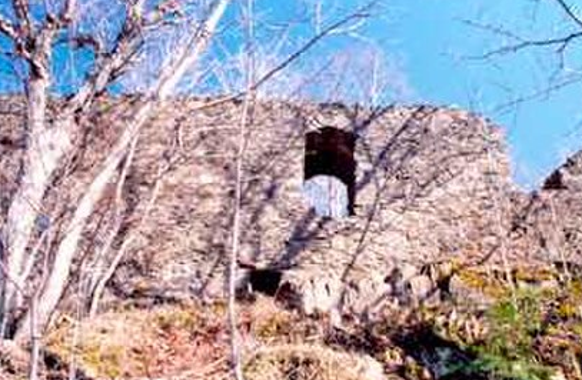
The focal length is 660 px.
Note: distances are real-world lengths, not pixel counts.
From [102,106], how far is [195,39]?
6.28 ft

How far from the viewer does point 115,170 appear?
8452mm

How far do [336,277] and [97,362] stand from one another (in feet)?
12.1

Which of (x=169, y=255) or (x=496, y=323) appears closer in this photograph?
(x=496, y=323)

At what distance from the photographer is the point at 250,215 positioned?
30.7 feet

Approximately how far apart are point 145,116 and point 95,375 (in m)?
3.65

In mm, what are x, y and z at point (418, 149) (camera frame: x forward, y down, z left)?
(9802, -607, -1902)

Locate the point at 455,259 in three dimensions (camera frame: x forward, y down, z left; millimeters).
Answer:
(8635, 920, -2185)

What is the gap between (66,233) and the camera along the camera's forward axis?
6.75 m

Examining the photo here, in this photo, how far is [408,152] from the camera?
386 inches

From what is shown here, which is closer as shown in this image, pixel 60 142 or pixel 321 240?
pixel 60 142

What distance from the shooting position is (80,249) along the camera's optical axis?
850 centimetres

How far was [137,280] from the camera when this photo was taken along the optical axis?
8765 millimetres

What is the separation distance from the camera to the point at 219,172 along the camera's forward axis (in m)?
9.59

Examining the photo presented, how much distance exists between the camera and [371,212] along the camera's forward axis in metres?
9.40

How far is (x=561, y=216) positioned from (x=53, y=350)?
6882 millimetres

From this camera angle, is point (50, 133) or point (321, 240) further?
point (321, 240)

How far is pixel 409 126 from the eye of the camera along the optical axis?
1001 cm

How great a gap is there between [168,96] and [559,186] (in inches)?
230

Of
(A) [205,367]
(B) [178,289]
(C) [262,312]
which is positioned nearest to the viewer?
(A) [205,367]

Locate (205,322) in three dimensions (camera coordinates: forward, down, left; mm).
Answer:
(7665, 1539, 995)

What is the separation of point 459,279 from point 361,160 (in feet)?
8.80

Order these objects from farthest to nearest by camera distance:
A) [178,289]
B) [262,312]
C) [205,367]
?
1. [178,289]
2. [262,312]
3. [205,367]
